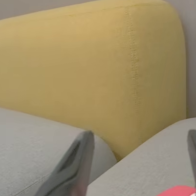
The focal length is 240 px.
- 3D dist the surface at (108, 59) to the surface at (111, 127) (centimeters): 19.1
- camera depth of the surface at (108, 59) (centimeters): 63.1
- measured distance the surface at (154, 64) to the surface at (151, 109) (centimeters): 12.1
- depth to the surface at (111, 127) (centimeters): 68.5
